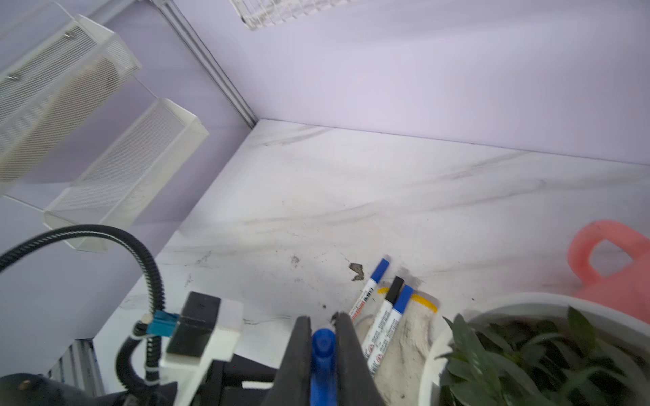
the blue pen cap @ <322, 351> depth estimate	8 centimetres
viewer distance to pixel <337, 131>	56 centimetres
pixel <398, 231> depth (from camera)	37 centimetres
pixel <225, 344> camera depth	17 centimetres
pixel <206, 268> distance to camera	51 centimetres
